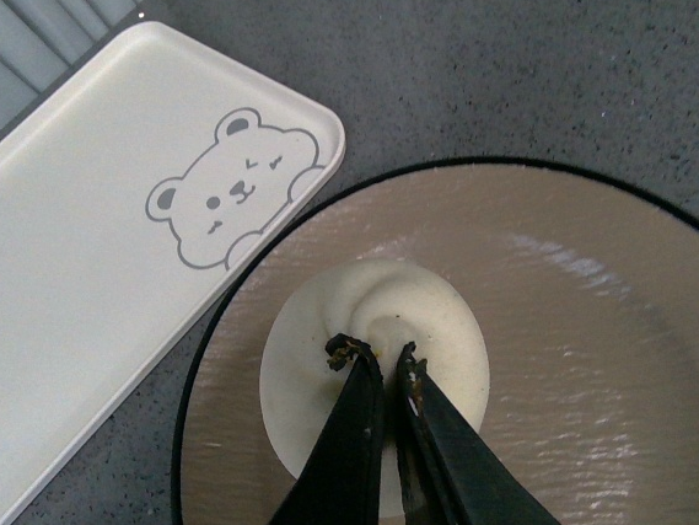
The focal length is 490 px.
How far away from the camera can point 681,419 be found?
0.545 feet

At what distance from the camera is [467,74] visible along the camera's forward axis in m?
0.30

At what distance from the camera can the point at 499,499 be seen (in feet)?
0.21

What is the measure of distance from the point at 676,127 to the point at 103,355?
0.33 m

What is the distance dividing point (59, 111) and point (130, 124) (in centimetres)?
8.7

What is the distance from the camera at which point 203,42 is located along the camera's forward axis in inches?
15.90

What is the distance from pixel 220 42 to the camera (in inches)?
15.65

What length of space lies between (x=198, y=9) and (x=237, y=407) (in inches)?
14.81

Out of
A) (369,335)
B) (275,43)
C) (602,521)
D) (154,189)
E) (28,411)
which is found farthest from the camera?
(275,43)

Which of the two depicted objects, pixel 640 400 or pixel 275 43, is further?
pixel 275 43

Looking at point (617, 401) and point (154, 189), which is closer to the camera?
point (617, 401)

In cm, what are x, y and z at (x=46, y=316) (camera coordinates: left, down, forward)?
(19.7, 3.5, 31.0)

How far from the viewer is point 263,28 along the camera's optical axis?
39.0 cm

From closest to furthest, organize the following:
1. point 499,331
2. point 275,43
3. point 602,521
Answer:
1. point 602,521
2. point 499,331
3. point 275,43

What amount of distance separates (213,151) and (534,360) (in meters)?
0.25

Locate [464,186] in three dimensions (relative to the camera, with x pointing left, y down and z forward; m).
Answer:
(-0.050, -0.033, 0.215)

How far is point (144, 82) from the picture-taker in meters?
0.40

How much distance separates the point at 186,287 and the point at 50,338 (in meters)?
0.10

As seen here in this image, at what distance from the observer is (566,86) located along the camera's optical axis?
0.910ft

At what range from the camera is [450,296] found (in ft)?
0.36

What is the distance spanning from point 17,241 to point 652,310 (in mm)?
397

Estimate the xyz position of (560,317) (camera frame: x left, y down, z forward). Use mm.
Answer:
(-84, 22, 196)

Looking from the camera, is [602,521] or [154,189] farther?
[154,189]
